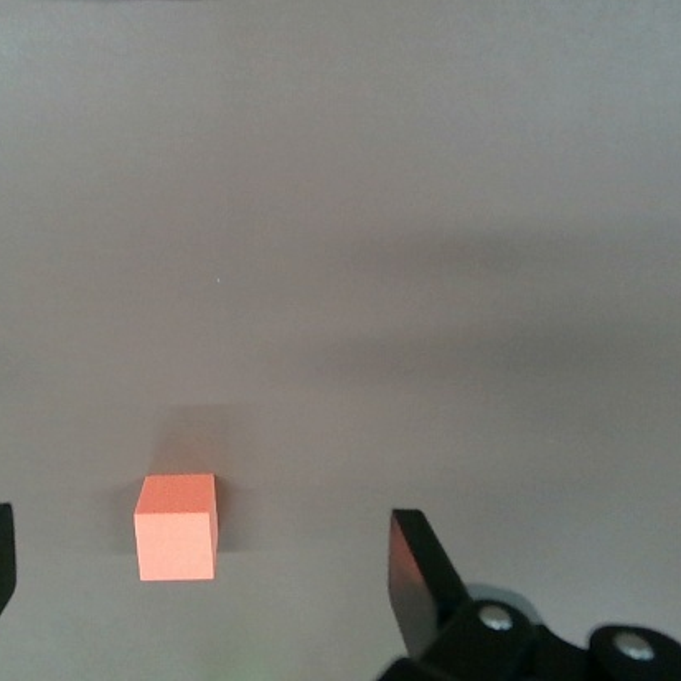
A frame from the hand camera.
Would the centre of the photo get closer to the orange block at (177, 526) if the orange block at (177, 526) were nudged slightly rightward?
Yes.
Does the orange block at (177, 526) come before or after the image centre in a left-to-right scan?
Before.
